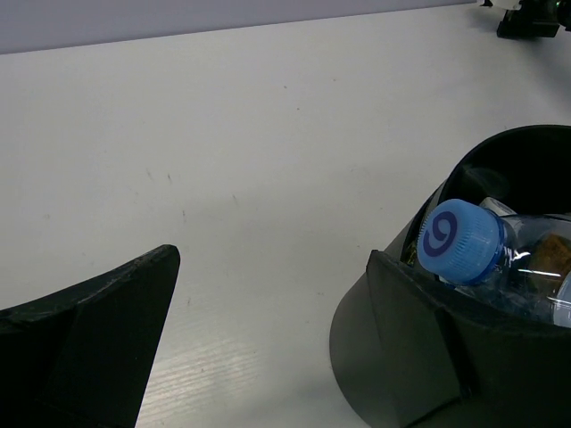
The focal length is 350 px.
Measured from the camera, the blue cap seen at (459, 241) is 126 mm away.
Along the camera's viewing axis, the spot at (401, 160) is 491 mm out.
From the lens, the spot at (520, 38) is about 658 mm away.
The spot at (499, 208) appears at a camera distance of 250 mm.
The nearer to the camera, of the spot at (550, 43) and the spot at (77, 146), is the spot at (77, 146).
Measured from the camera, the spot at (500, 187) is 242 mm away.
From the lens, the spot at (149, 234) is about 398 mm away.
